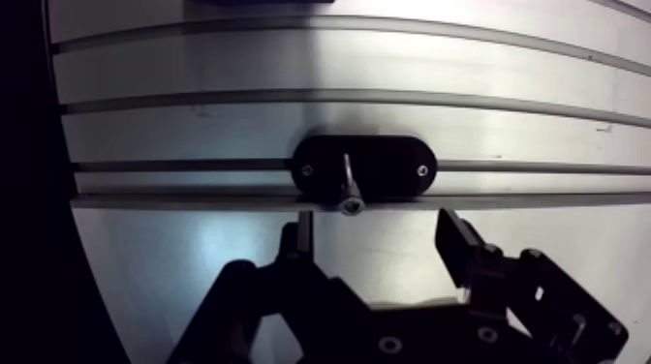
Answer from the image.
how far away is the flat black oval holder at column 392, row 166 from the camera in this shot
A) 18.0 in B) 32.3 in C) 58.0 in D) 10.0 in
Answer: D) 10.0 in
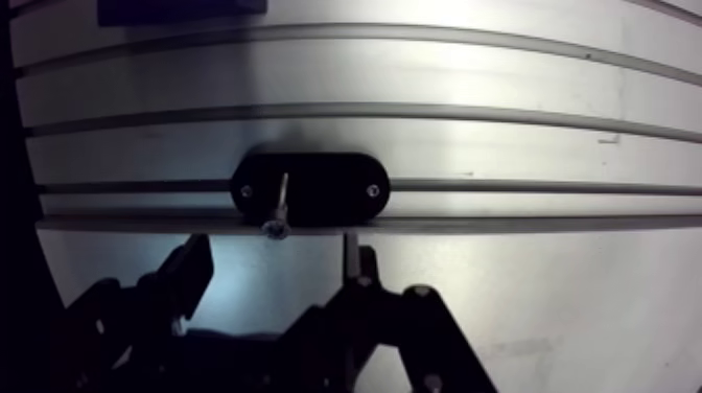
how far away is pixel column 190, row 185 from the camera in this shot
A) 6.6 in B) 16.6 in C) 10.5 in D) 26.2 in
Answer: C) 10.5 in
